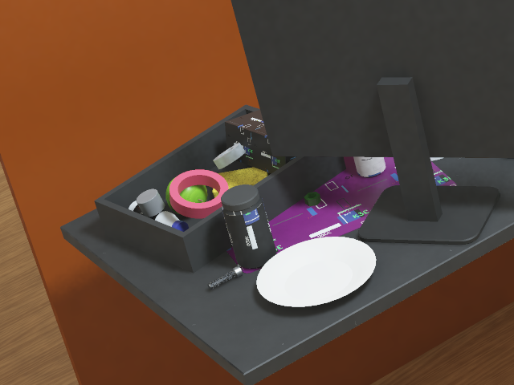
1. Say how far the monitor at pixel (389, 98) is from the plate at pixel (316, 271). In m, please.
0.32 meters
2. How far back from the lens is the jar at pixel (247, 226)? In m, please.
3.19 meters
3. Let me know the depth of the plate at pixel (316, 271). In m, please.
3.18 meters
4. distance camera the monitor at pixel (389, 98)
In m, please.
3.11 meters
